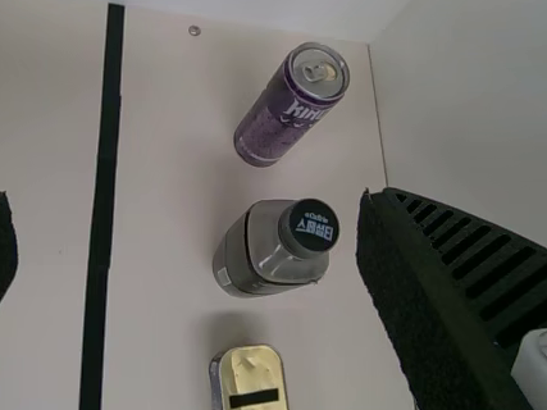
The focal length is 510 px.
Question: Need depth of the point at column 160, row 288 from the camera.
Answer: Close to 46.3 cm.

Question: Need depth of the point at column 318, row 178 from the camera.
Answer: Close to 55.8 cm.

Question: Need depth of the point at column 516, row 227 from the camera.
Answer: Close to 42.9 cm.

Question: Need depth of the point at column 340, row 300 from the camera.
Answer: Close to 52.6 cm.

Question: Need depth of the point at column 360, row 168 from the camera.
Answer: Close to 58.2 cm.

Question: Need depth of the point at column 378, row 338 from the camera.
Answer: Close to 52.9 cm.

